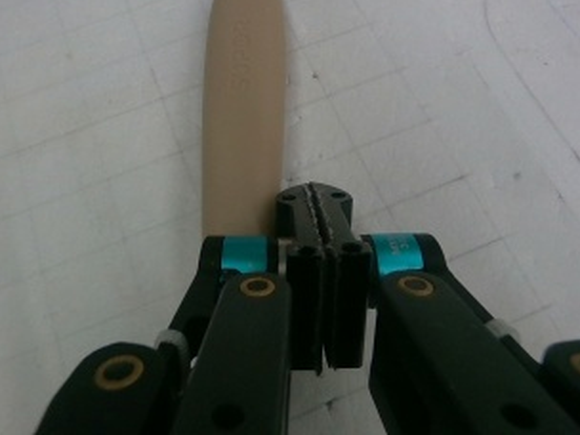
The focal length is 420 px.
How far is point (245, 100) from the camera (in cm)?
11.4
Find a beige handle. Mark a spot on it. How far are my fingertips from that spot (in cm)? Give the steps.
Where the fingertips would meet: pixel (299, 229), depth ≈ 11.2 cm
Beige handle: pixel (245, 62), depth ≈ 11.6 cm
Ahead = object depth − fingertip depth = 11.6 − 11.2 = 0.4 cm
Right of the fingertips ≈ -1.5 cm
Down from the fingertips ≈ -4.7 cm
Total distance = √(ahead² + right² + down²) = √(0.4² + (-1.5)² + (-4.7)²) = 4.9 cm
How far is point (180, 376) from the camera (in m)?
0.063
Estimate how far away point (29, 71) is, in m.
0.135
